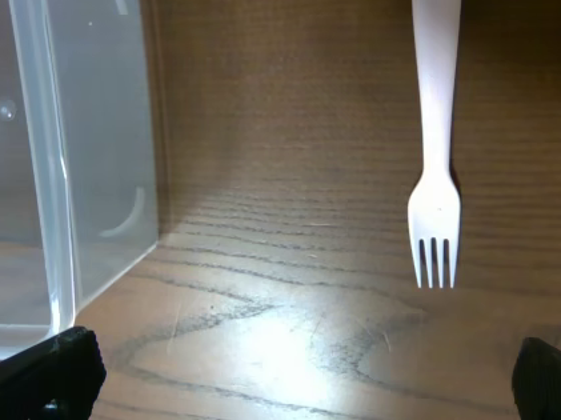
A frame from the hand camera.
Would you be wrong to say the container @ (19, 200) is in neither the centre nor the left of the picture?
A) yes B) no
A)
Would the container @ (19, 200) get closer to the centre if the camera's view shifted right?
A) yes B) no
B)
